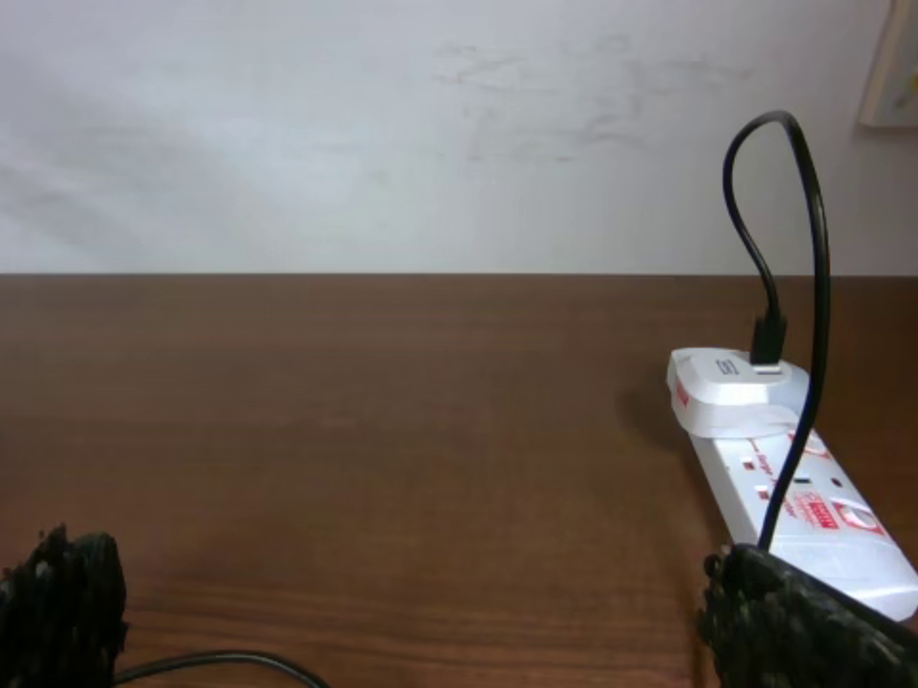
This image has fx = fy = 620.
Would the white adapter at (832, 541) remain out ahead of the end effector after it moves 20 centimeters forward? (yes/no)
no
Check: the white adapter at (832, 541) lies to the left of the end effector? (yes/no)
no
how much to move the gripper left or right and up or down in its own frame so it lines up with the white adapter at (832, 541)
18.5 centimeters to the right; 12.8 centimeters down
